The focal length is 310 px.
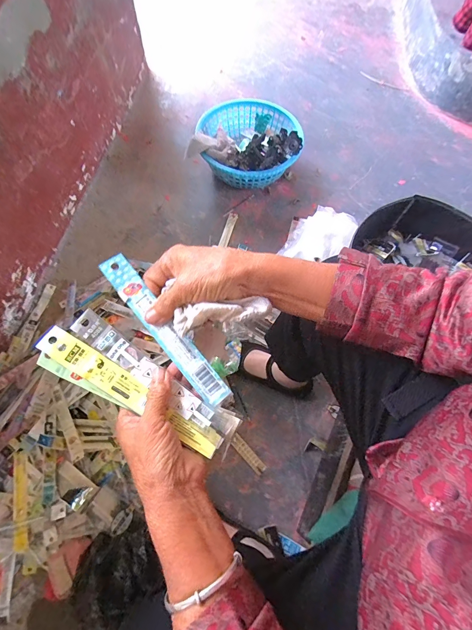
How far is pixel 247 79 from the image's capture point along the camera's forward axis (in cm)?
122.4

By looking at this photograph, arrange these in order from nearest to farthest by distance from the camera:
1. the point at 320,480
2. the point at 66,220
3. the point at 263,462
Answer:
the point at 320,480
the point at 263,462
the point at 66,220

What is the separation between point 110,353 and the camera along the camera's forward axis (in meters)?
0.30

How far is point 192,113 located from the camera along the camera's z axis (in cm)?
116.9

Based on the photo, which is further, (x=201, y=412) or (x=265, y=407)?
(x=265, y=407)

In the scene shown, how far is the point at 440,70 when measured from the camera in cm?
115.9

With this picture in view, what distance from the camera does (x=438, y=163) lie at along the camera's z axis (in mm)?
1086

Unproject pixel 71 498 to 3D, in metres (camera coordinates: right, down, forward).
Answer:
(-0.315, 0.351, 0.597)

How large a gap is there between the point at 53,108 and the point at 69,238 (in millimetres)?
328

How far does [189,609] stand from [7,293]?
79.1 centimetres

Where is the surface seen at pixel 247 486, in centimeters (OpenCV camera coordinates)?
(2.5, 37.0, 67.2)

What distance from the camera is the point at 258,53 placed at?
4.349 feet

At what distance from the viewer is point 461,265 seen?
80.9 centimetres

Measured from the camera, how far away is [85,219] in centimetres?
96.0

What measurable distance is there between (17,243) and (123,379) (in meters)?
0.68

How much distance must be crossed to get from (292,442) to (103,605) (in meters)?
0.44

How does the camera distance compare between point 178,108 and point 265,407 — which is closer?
point 265,407

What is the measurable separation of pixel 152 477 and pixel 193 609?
0.296 feet

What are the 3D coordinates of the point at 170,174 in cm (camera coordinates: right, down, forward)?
(-21.5, -46.2, 102.7)

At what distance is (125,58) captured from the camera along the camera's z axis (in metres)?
1.07

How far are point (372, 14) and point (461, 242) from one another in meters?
1.44

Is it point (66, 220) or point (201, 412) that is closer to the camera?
point (201, 412)

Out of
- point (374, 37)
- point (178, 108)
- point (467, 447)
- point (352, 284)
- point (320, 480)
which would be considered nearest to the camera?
point (467, 447)
